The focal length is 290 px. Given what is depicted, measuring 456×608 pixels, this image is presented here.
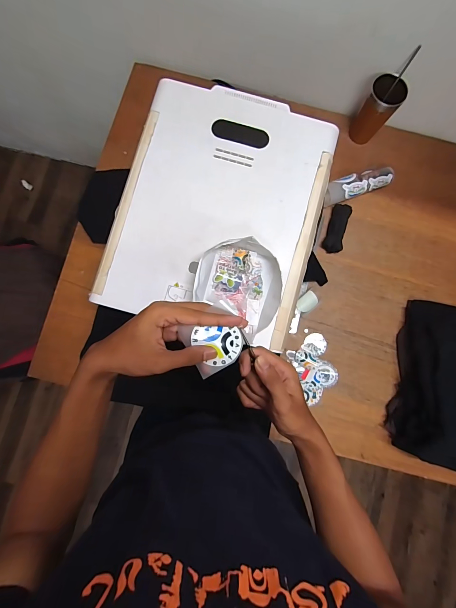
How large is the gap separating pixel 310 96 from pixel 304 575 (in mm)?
1044

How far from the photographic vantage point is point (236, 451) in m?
0.432

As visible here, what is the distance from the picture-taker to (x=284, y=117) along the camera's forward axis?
61.3cm

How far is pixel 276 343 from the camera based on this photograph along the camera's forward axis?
1.882ft

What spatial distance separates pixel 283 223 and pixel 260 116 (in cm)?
24.0

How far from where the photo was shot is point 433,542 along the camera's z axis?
4.711ft

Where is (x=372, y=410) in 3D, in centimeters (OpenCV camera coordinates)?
(36.3, 26.7, 72.5)

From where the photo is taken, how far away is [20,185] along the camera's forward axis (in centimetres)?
159.6

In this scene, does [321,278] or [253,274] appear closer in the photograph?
[253,274]

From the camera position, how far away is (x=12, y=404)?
1.414 meters

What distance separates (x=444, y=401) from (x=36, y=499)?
74.5 cm

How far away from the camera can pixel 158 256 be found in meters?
0.583

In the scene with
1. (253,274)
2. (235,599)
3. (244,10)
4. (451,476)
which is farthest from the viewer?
(244,10)

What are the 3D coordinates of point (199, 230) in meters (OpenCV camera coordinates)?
(-0.058, -0.149, 0.585)

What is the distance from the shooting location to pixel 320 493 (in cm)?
37.5

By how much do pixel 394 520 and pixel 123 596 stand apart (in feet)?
5.748

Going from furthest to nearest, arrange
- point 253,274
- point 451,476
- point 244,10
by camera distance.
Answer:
point 244,10
point 451,476
point 253,274

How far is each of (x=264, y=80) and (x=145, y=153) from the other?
1.821 ft

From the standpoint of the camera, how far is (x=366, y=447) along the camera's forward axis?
2.354ft

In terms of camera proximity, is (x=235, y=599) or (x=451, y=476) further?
(x=451, y=476)

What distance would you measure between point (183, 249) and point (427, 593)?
2046 mm

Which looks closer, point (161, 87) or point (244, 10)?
point (161, 87)

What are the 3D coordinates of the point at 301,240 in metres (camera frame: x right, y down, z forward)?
(0.150, -0.129, 0.588)
